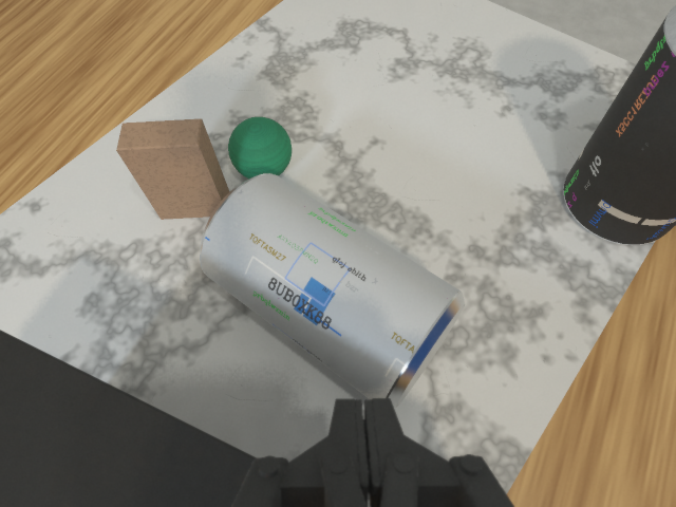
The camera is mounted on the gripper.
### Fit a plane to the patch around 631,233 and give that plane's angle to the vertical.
0°

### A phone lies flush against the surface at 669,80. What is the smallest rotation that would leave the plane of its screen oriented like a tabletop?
90°

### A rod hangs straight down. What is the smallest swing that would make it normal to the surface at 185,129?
0°

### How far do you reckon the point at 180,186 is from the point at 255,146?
4.9 centimeters

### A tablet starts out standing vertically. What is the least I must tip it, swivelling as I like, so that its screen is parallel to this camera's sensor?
61°

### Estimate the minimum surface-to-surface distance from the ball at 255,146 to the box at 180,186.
0.9 centimeters

